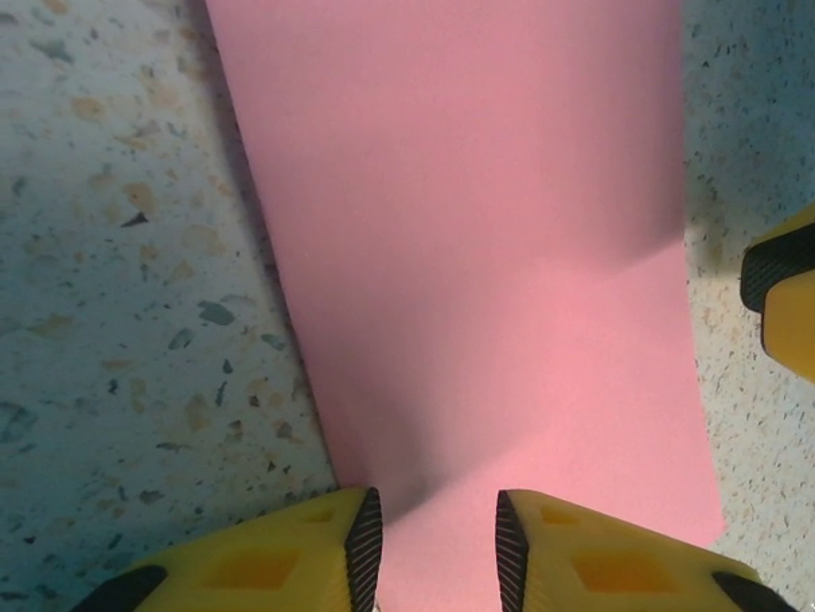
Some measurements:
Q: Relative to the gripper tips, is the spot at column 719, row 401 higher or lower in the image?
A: higher
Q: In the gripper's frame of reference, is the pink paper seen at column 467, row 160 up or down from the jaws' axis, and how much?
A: up 6 cm
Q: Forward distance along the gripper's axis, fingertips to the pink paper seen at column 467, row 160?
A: about 3 cm
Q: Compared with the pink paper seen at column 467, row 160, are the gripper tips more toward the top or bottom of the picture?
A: bottom
